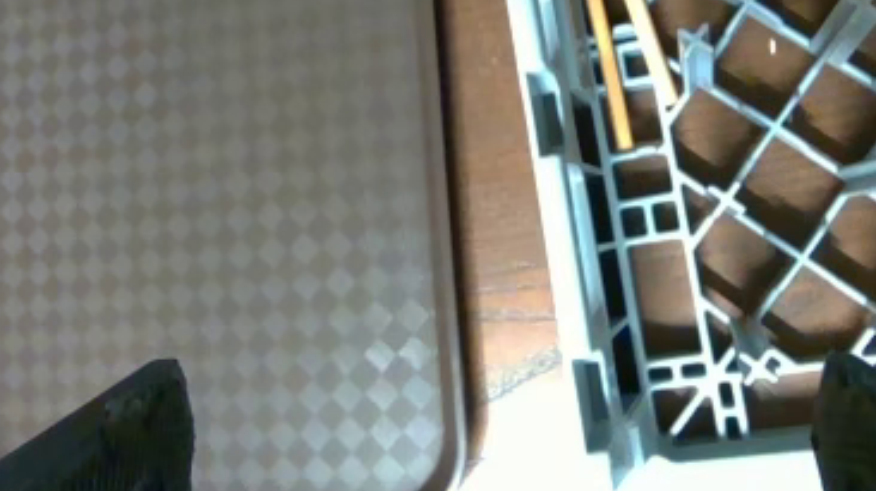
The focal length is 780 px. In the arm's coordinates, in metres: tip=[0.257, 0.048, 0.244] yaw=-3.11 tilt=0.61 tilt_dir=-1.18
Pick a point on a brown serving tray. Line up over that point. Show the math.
Brown serving tray: pixel (190, 168)
Where the gripper would land: (652, 297)
Error right in the image: about -0.234 m
Error up in the image: about 0.060 m
Image right, in the arm's axes = (cos(yaw), sin(yaw)) = (cos(-3.11), sin(-3.11)) = (-1.000, -0.032)
Image up, in the arm's axes = (-sin(yaw), cos(yaw)) = (0.032, -1.000)
Move = error right * image right + error up * image up = -0.234 * (-1.000, -0.032) + 0.060 * (0.032, -1.000) = (0.236, -0.053) m
Target = tip + move = (0.257, 0.048) + (0.236, -0.053) = (0.493, -0.005) m
Length of the move = sqrt(0.236^2 + (-0.053)^2) = 0.242 m
Lined up before the move (within 0.02 m)? 0.242 >= 0.02, so no
